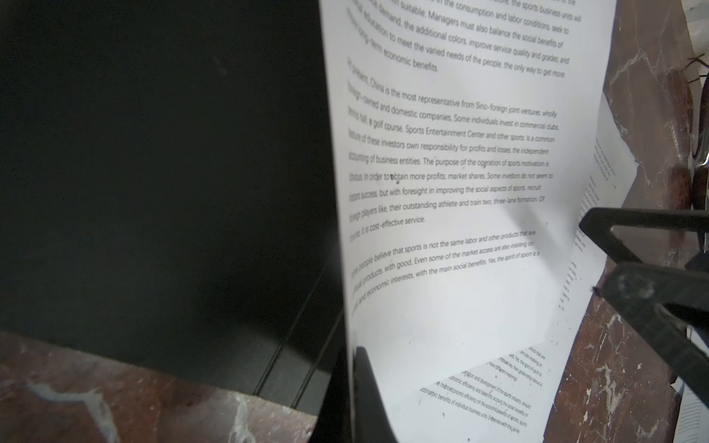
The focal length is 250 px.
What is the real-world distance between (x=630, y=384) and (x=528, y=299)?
29.1cm

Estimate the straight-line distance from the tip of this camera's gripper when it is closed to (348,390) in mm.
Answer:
23

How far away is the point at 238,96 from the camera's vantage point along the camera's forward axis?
0.102 m

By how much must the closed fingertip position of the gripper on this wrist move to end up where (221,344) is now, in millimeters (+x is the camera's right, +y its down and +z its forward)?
(-54, -3, 9)

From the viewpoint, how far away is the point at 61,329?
8.2 centimetres

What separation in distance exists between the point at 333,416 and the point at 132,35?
0.429 feet

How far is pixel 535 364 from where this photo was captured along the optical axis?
0.199 metres

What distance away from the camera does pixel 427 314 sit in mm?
141

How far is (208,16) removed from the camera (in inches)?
3.78

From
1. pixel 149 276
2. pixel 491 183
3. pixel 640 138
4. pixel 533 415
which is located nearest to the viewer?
pixel 149 276

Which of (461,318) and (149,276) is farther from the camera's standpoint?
(461,318)

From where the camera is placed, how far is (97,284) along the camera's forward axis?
0.085 m

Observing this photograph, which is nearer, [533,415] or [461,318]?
[461,318]

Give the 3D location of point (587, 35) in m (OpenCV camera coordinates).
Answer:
(0.163, -0.120, 0.173)

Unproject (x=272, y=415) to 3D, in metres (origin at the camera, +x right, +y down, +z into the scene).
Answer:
(-0.037, 0.085, 0.116)

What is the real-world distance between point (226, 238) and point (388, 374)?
4.15 inches

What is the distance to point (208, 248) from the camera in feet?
0.326

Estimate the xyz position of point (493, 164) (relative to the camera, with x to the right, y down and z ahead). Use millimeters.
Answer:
(85, -31, 149)

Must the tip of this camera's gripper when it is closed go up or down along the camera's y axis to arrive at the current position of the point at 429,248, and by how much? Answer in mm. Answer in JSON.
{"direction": "up", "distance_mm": 37}

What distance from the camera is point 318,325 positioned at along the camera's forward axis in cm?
12.1

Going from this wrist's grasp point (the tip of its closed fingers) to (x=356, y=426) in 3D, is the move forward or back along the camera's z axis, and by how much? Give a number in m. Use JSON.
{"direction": "back", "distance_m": 0.033}

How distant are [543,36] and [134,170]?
0.226 m

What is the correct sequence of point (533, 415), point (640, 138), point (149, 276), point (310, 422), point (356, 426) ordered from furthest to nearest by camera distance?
point (640, 138) > point (533, 415) > point (310, 422) > point (149, 276) > point (356, 426)

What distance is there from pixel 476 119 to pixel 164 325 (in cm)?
17.4

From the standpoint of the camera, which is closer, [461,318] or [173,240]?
[173,240]

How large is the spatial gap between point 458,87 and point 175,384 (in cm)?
18.4

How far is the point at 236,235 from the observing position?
10.3 cm
